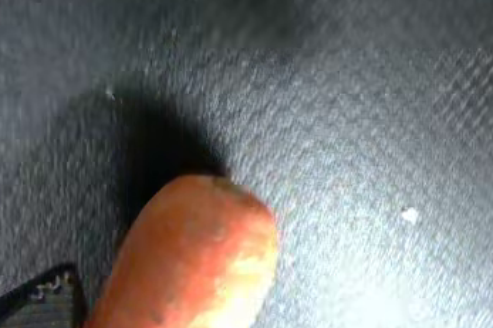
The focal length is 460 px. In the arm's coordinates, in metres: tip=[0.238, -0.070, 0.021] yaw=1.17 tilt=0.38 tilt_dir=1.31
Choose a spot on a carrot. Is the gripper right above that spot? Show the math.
Carrot: at (181, 284)
Going straight down, the gripper lands at: (280, 266)
Error right in the picture ≈ -0.022 m
Error up in the picture ≈ 0.004 m
Picture right, in the arm's axes = (cos(yaw), sin(yaw)) = (cos(1.17), sin(1.17)) = (0.390, 0.921)
Picture up, in the arm's axes = (-sin(yaw), cos(yaw)) = (-0.921, 0.390)
Move = error right × picture right + error up × picture up = -0.022 × (0.390, 0.921) + 0.004 × (-0.921, 0.390) = (-0.012, -0.019) m
New position = tip + move = (0.238, -0.070) + (-0.012, -0.019) = (0.226, -0.089) m
Distance to move = √((-0.012)² + (-0.019)²) = 0.022 m
Lined up (within 0.02 m)? 0.022 ≥ 0.02, so no
